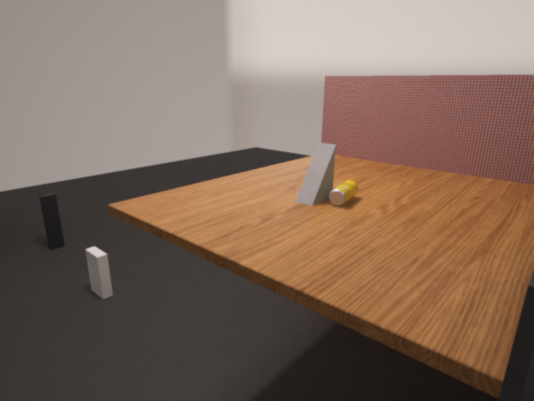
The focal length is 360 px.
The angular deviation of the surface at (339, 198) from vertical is 0 deg.
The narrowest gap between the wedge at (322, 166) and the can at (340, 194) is 0.9 inches.
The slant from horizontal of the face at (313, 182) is 53 deg.
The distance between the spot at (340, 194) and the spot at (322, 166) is 4.6 inches.
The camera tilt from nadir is 72 deg.
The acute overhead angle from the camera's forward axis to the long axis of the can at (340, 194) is 31 deg.
